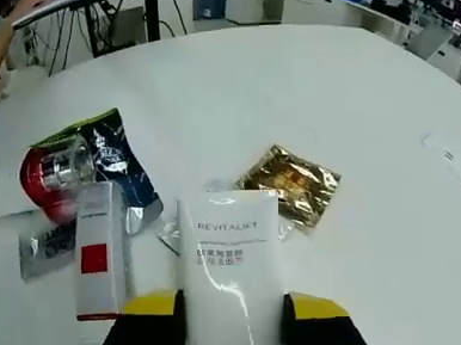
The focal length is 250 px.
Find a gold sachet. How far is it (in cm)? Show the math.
Position in the image: (292, 182)
Endpoints: (255, 163), (326, 206)
Size in pixels = √((326 - 255)² + (206 - 163)²) = 83 px
Actual size ≈ 6.4 cm
Depth = focal length · actual size / size in pixels = 250 · 6.4 / 83 = 19.3 cm
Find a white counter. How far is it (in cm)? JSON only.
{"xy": [431, 289], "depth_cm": 13.2}
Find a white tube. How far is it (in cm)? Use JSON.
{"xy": [228, 344], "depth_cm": 10.0}
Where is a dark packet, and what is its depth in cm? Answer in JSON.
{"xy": [115, 160], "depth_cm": 19.2}
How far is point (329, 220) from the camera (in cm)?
17.1
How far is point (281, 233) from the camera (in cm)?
16.2
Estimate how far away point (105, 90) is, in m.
0.282
